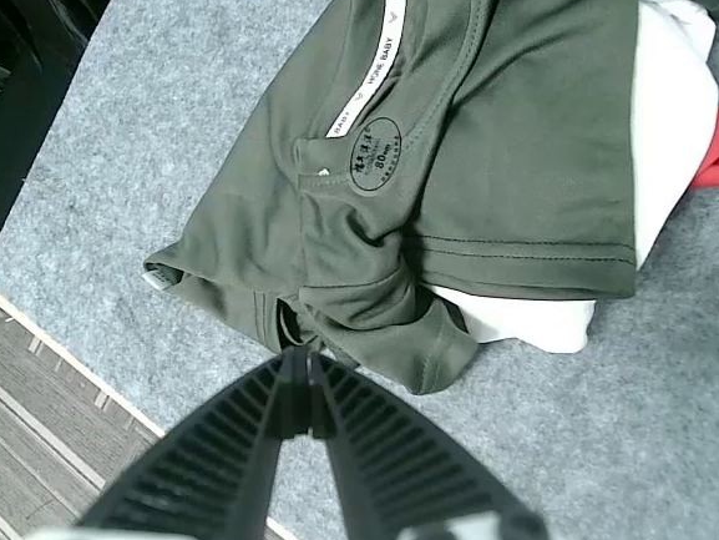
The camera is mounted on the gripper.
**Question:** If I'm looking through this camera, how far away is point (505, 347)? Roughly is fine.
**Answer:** roughly 10 inches

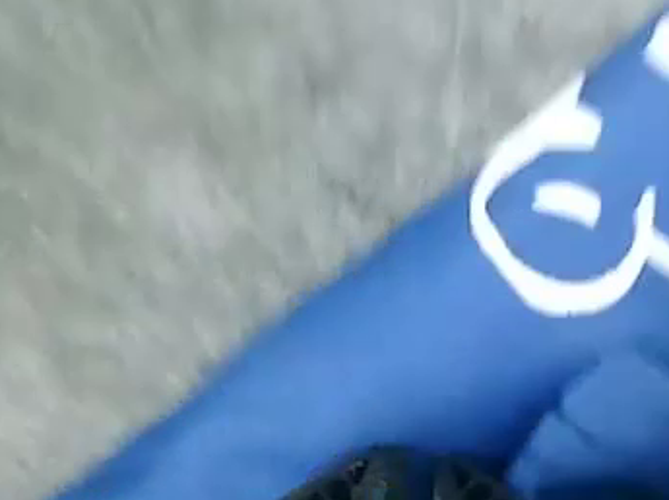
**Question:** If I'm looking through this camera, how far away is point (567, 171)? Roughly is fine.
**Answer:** roughly 6 inches

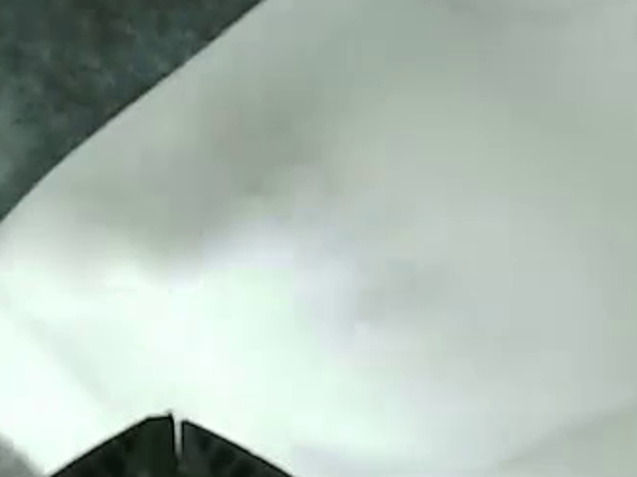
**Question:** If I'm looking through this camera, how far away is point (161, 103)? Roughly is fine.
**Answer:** roughly 6 inches

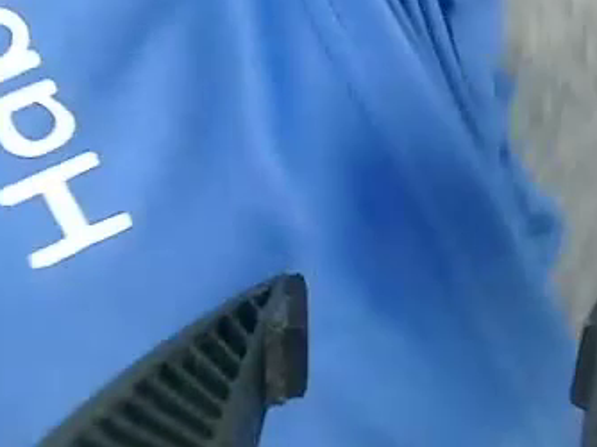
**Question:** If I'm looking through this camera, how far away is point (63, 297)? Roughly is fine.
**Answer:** roughly 6 inches

